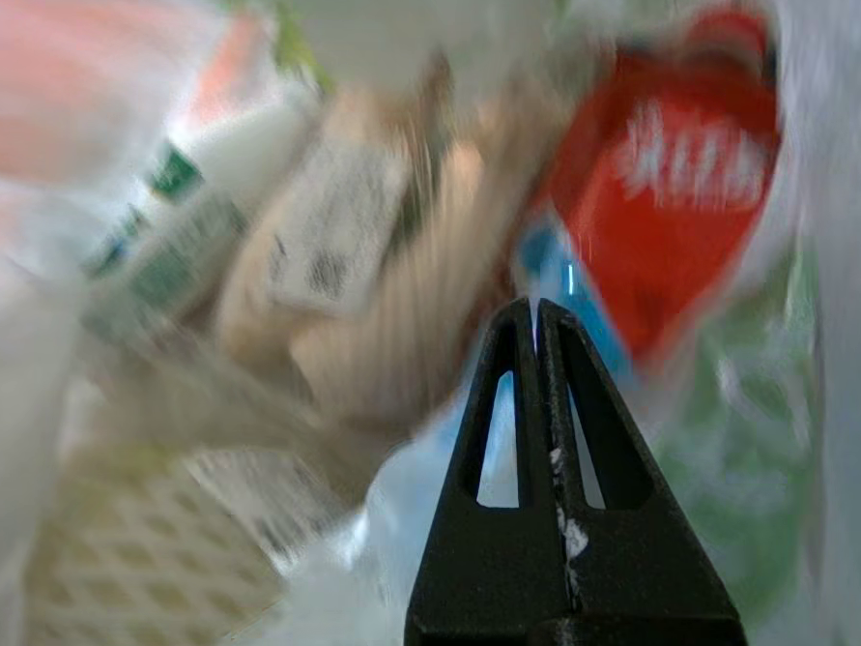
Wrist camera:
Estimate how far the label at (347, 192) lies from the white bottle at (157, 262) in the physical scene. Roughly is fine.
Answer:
7 cm
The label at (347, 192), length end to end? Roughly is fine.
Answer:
6 cm
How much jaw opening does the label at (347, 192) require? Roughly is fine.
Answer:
4 cm
